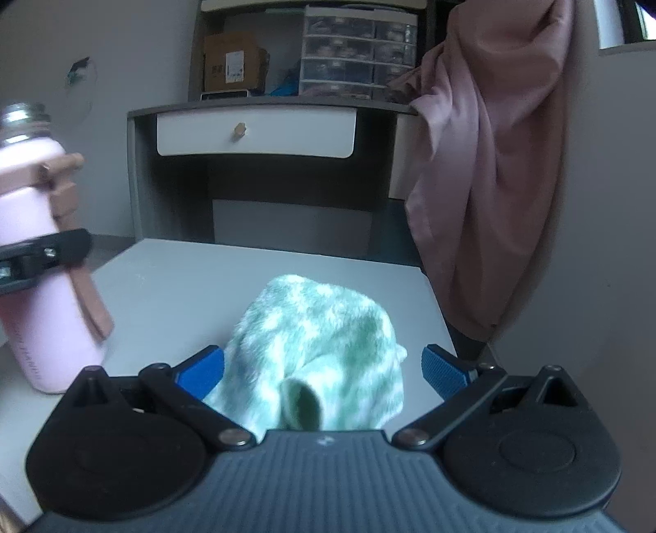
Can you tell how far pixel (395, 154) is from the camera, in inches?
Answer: 27.1 in
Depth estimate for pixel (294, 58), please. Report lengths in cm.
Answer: 106.2 cm
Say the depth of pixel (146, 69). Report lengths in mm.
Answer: 1153 mm
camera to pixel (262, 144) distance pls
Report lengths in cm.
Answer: 71.6 cm
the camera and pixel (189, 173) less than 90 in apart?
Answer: yes
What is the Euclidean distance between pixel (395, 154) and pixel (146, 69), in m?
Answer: 1.459 m
